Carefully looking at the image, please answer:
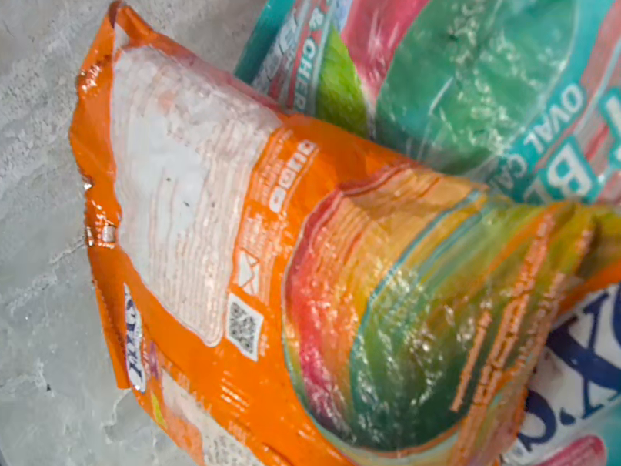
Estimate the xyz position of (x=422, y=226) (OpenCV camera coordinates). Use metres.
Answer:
(0.021, -0.001, 0.095)

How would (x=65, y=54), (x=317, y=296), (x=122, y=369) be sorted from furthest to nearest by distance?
(x=65, y=54), (x=122, y=369), (x=317, y=296)

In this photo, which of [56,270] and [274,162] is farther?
[56,270]

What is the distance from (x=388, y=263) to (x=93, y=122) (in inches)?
4.45

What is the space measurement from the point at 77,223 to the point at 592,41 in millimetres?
222

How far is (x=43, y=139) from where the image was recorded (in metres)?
0.265

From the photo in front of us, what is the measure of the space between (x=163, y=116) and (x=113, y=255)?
0.215ft

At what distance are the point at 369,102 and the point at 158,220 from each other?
5.9cm

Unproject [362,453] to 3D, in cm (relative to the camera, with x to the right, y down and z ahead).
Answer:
(1.1, 4.4, 10.5)

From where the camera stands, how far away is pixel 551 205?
0.087 m

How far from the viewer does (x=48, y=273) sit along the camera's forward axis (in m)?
0.261

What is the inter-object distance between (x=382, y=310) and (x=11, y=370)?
0.798 ft

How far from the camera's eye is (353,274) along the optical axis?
0.329 feet

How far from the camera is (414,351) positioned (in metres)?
0.094

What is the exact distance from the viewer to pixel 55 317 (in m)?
0.257

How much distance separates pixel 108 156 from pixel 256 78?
0.157 ft

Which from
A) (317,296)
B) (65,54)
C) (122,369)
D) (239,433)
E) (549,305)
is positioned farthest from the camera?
(65,54)

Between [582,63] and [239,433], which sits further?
[239,433]

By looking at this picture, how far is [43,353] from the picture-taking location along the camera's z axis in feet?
0.862

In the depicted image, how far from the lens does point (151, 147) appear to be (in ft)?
0.460

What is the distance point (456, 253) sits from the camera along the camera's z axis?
0.296ft

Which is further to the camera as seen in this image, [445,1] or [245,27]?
[245,27]

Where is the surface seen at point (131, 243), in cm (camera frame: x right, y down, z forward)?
(-4.8, 0.4, 15.8)
